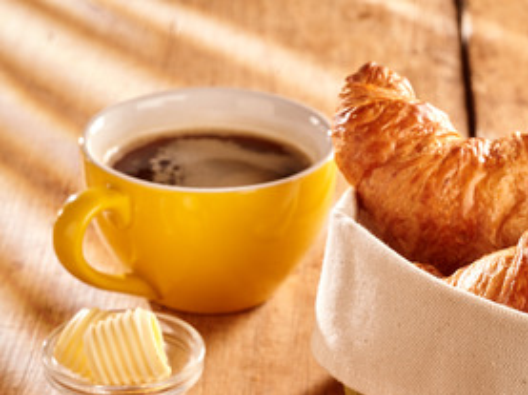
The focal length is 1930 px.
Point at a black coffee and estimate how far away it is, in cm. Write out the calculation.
Location: (212, 161)
Edges: (113, 163), (309, 159)
Apparent size = √((309 − 113)² + (163 − 159)²) = 196 px
Physical size ≈ 8.5 cm
Distance from the camera = focal length × physical size ÷ apparent size = 1930 × 8.5 ÷ 196 = 83.7 cm
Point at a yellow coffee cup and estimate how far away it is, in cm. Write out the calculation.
Location: (197, 218)
Edges: (54, 235), (334, 170)
Apparent size = √((334 − 54)² + (235 − 170)²) = 287 px
Physical size ≈ 12.1 cm
Distance from the camera = focal length × physical size ÷ apparent size = 1930 × 12.1 ÷ 287 = 81.4 cm
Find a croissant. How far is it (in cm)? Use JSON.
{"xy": [500, 172], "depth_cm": 74.5}
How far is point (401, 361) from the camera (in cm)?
70.5
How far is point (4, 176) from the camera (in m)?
0.923
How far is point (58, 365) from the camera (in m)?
0.756
